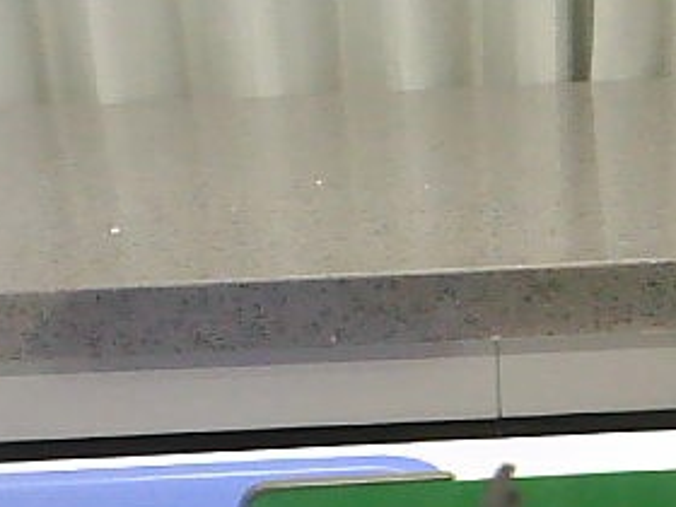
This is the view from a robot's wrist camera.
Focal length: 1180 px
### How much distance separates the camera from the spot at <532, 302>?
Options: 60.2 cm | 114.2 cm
60.2 cm

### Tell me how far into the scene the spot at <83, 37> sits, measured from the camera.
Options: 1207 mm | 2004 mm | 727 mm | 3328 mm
1207 mm

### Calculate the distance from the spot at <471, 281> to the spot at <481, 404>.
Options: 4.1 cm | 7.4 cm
7.4 cm

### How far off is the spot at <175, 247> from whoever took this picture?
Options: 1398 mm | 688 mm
688 mm

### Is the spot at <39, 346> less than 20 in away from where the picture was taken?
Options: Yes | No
No

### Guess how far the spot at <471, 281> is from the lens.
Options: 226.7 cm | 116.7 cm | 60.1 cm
60.1 cm

